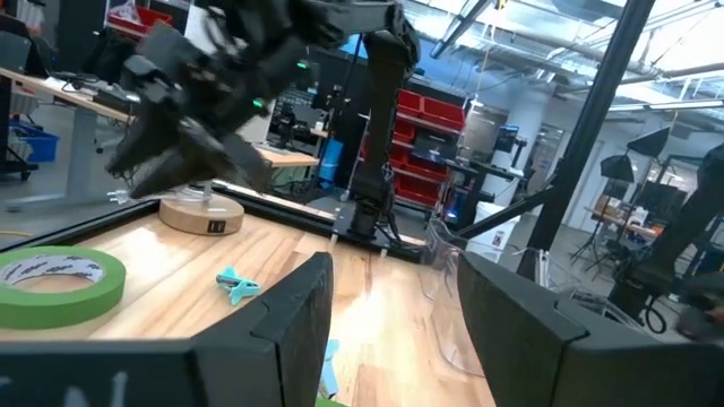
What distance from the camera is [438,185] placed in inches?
175.44

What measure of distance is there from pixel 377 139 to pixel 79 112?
2.820 meters

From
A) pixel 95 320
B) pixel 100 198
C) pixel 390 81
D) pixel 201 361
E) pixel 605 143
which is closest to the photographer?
pixel 201 361

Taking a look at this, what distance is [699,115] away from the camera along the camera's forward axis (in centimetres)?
446.4

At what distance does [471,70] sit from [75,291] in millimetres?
5582

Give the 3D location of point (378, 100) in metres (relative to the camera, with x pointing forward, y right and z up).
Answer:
(0.651, 0.024, 0.190)

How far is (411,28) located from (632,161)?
5.300 metres

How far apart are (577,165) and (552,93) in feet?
17.027

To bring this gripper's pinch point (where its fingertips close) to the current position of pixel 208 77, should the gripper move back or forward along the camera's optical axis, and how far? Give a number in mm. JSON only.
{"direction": "forward", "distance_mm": 196}

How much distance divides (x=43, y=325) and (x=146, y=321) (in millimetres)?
81

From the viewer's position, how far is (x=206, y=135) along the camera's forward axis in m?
0.314

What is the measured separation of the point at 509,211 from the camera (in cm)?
76.8

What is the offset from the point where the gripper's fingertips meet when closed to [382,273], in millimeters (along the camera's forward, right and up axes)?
(567, 23, -102)

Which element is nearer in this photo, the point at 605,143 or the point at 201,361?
the point at 201,361

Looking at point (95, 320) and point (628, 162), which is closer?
point (95, 320)

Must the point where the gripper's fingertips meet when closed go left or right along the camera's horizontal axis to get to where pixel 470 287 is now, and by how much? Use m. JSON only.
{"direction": "right", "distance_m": 0.017}

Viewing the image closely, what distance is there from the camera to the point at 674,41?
4396mm

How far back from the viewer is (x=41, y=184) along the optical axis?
280.6 cm

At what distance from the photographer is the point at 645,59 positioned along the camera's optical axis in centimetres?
456.5

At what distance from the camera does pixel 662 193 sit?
430.9 cm

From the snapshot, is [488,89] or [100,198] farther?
[488,89]

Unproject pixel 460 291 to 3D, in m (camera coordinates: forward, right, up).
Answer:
(0.103, 0.027, -0.024)

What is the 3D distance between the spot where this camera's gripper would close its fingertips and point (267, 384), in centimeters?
6.2

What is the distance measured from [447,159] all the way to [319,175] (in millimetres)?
1594

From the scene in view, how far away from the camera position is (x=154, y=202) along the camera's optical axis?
24.77 inches

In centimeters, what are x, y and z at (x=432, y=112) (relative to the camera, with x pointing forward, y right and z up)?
(438.0, 81.0, 113.3)

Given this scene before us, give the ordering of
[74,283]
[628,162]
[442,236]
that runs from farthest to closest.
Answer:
[628,162], [442,236], [74,283]
